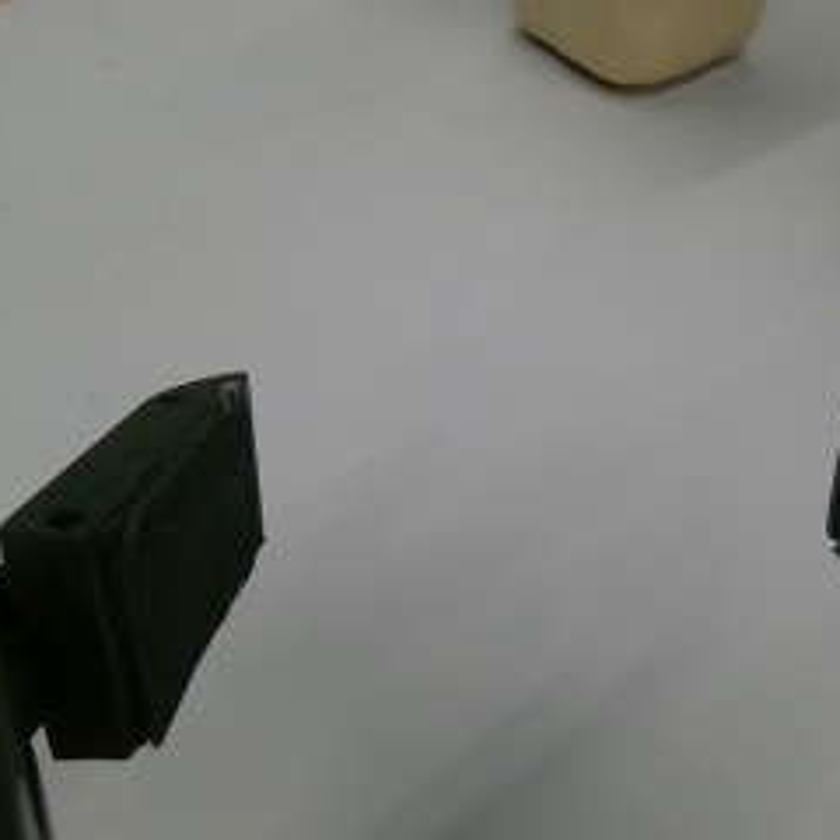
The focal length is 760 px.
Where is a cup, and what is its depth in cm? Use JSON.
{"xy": [642, 40], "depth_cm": 27.3}
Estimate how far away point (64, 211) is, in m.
0.234
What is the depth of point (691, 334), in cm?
21.7
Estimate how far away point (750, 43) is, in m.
0.329
